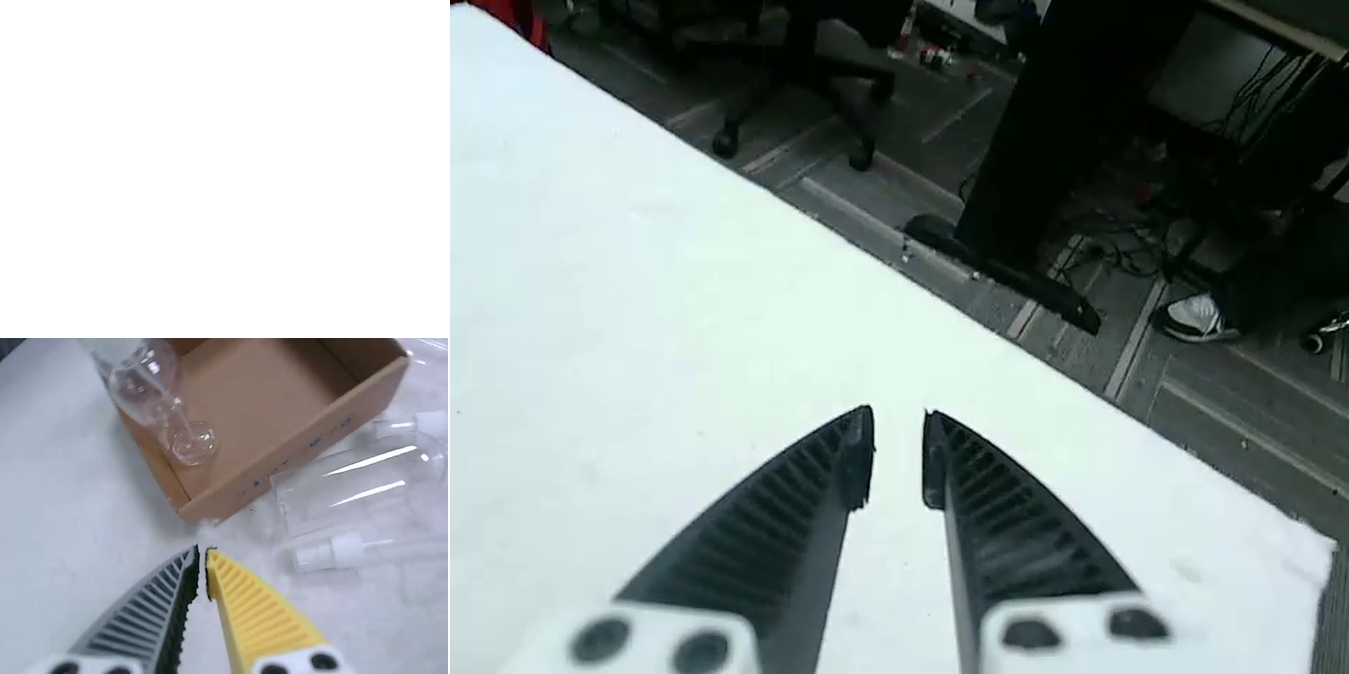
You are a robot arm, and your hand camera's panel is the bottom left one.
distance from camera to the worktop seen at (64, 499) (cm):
31.0
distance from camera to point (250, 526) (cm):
25.5
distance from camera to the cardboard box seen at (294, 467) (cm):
25.1
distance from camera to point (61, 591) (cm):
28.4
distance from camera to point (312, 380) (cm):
27.7
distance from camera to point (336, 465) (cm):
24.3
